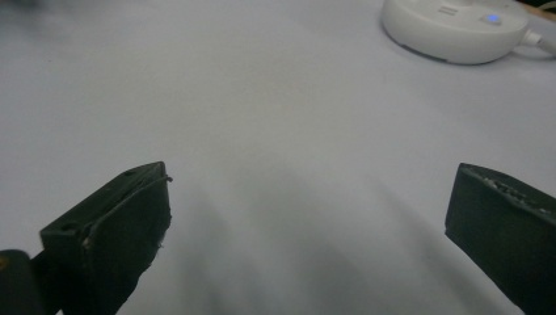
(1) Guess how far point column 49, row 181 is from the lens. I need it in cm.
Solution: Looks like 14.6 cm.
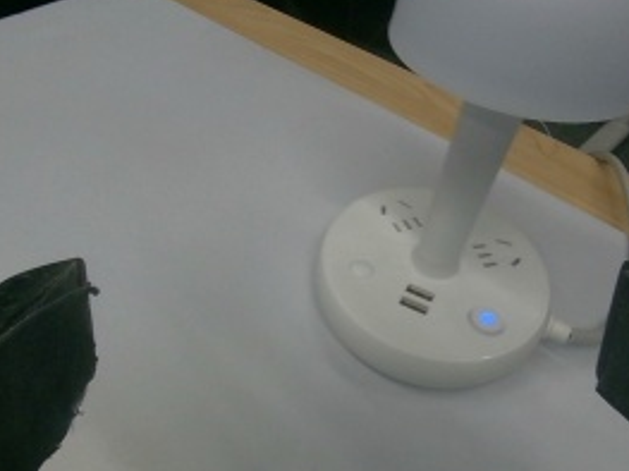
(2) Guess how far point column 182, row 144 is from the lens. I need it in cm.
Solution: Looks like 35.8 cm.
